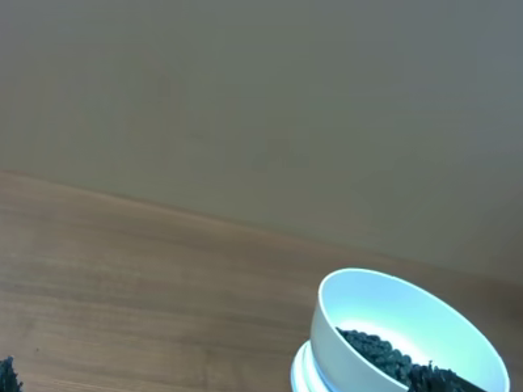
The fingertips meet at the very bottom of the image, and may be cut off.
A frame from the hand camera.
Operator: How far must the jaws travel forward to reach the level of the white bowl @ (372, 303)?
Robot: 29.3 cm.
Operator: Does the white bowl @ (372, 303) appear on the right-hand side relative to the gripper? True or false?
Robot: True.
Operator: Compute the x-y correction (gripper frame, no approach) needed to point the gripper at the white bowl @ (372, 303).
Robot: Right by 15.1 cm, down by 18.2 cm.
